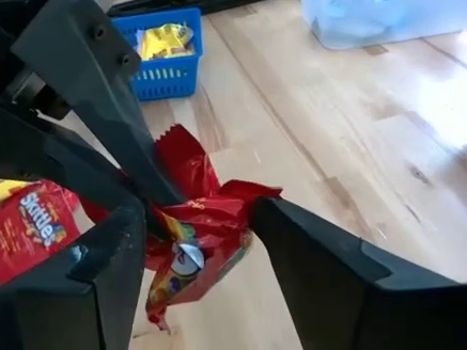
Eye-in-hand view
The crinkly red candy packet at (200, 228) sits 0.7 centimetres from the gripper's fingertips.
